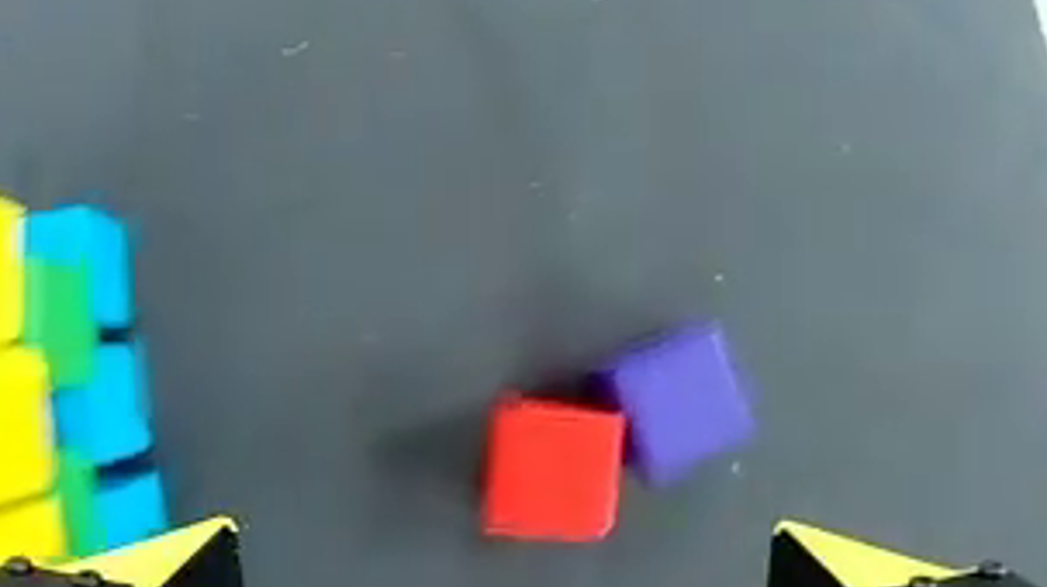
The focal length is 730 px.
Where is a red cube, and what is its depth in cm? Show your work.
Position in the image: (554, 457)
Edges: (489, 465), (620, 475)
Apparent size = √((620 - 489)² + (475 - 465)²) = 131 px
Real size ≈ 3.1 cm
Distance = focal length · real size / apparent size = 730 · 3.1 / 131 = 17.3 cm
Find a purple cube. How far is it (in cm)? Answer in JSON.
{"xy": [678, 388], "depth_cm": 17.2}
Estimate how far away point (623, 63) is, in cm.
21.4
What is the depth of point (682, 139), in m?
0.212
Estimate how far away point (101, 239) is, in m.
0.179
